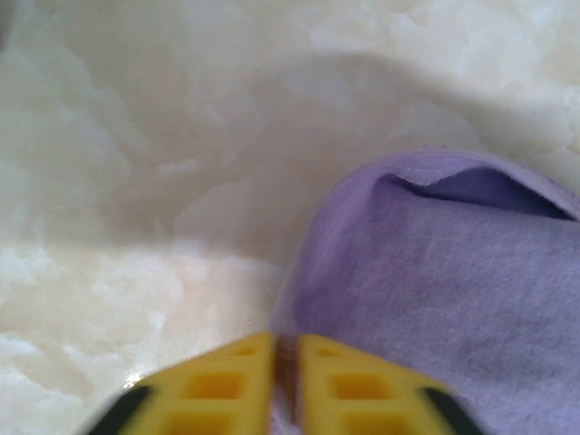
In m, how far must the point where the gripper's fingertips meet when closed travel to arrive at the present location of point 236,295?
0.041

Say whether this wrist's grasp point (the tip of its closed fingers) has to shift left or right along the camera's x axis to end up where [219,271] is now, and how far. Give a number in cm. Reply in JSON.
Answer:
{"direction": "left", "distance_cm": 2.4}

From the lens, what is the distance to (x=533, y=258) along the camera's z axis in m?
0.122

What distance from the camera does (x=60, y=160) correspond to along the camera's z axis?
0.119 metres

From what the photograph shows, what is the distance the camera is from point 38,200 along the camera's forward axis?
0.120m

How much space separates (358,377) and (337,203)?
0.066m

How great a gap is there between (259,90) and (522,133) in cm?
9.7

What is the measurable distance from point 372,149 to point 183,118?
2.60 inches

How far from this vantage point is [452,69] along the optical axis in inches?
4.90

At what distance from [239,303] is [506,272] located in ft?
0.310

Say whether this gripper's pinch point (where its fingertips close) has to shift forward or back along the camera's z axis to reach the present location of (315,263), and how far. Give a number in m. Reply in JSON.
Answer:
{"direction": "forward", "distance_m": 0.031}

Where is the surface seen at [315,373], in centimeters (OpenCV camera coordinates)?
(0.6, 3.0, 6.9)

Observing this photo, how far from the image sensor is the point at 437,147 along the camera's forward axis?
0.419 ft

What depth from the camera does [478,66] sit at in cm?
12.5

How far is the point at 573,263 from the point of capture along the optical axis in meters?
0.121

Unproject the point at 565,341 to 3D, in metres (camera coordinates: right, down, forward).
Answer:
(0.098, 0.042, 0.122)

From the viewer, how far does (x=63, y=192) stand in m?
0.121

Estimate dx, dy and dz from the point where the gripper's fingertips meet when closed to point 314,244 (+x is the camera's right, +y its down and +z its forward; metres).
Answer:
(0.010, -0.026, 0.033)

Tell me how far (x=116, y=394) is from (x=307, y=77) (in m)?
0.134

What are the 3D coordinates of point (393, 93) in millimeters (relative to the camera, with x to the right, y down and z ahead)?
(38, -44, 124)

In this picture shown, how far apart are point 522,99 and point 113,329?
0.170 meters

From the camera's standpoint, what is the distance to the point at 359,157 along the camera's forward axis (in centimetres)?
12.6
